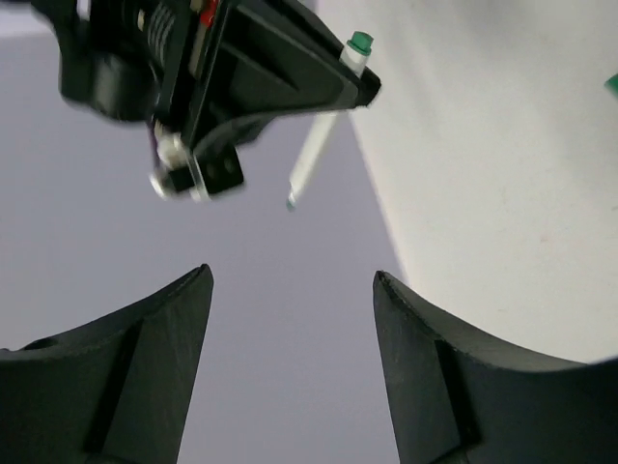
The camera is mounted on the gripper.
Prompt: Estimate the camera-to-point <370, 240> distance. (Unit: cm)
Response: 68.6 cm.

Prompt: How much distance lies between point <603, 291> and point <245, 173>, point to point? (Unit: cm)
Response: 55.4 cm.

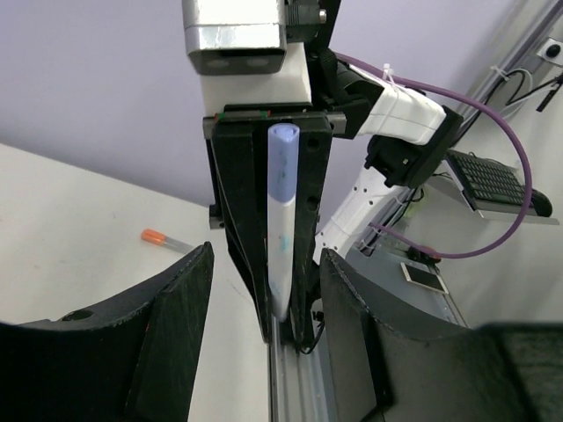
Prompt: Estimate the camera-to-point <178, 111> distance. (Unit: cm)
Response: 75.4 cm.

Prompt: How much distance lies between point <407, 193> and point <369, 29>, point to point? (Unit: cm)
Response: 39.4 cm.

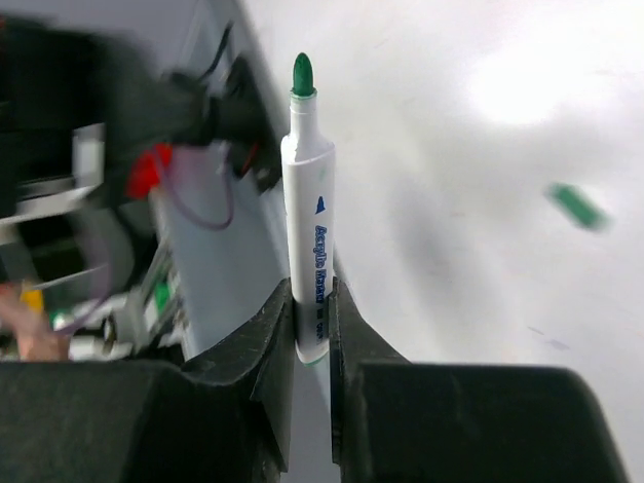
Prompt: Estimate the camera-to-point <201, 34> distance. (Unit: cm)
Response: 68.3 cm.

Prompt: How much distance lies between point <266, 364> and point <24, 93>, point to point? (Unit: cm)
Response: 19.9 cm.

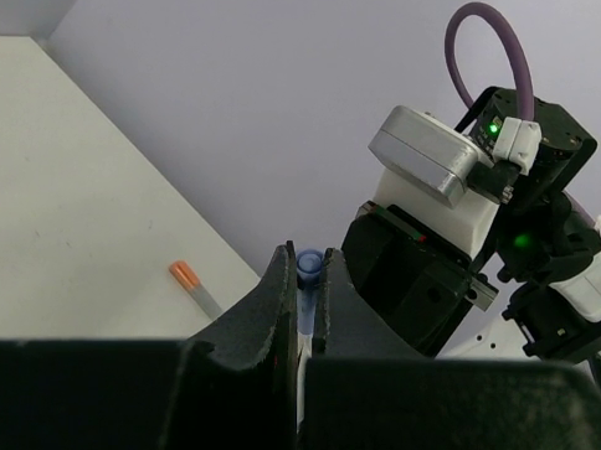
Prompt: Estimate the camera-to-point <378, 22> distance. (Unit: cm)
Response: 73.4 cm.

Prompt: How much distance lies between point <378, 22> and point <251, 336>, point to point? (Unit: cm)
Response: 74.4 cm.

